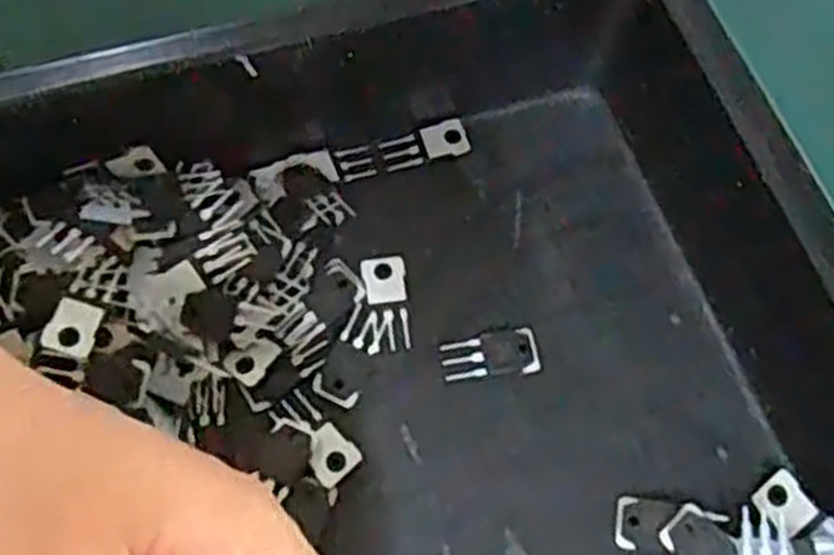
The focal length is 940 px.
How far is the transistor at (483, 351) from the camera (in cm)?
33.1
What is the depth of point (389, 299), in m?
0.335
